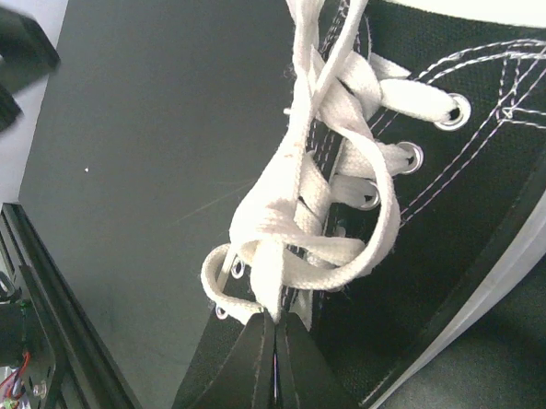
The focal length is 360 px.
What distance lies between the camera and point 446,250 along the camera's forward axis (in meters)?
0.097

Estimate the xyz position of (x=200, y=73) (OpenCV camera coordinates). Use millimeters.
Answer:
(-49, -87, 239)

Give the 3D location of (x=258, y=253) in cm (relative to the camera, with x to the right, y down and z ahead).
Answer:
(-0.4, 1.2, 8.8)

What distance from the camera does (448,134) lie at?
0.312 ft

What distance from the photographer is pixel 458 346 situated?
0.365 feet

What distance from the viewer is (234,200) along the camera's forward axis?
197mm

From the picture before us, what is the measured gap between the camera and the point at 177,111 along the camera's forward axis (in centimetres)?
25.2

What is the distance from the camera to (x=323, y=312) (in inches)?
4.59

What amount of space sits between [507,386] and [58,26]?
675mm

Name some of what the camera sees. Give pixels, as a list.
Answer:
- white laces [292,227]

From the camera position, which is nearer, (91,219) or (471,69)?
(471,69)

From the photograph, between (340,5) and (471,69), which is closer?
(471,69)

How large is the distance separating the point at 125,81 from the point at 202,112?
0.138 metres

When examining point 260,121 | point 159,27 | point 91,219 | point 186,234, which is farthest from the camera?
point 91,219

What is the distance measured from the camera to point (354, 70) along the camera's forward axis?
102mm

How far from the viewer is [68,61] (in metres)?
0.460

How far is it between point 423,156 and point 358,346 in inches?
2.32

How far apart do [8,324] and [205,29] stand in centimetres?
33.6
